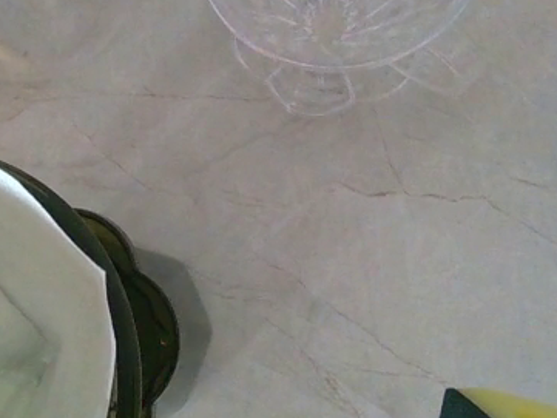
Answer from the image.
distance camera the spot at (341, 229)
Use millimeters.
About 298 mm

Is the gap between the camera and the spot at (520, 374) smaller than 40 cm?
Yes

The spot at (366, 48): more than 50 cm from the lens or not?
No

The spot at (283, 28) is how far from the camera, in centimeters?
About 31.3 cm

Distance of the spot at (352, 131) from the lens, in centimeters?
About 30.4 cm

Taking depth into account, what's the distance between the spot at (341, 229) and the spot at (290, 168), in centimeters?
About 3.8 cm

